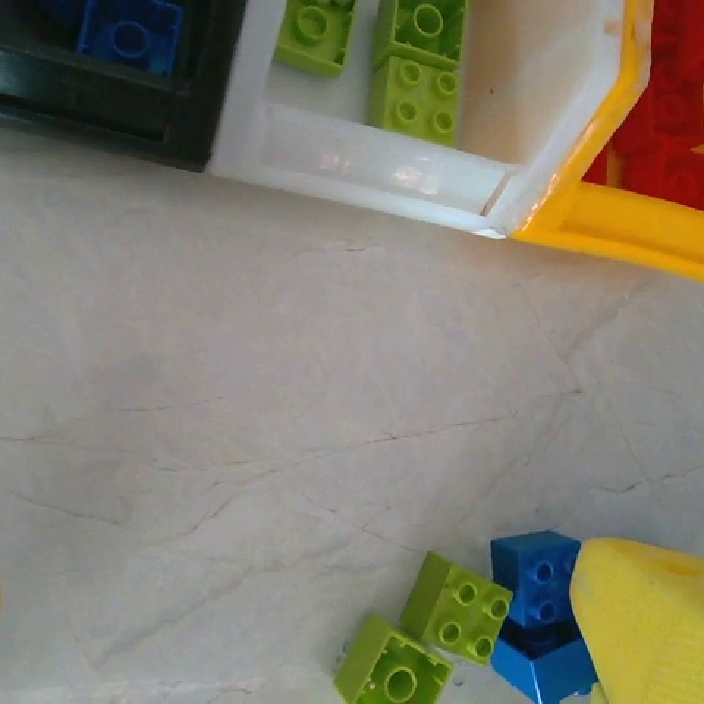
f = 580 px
> What would you say the width of the loose brick located at <459, 605> is in millimeters?
36
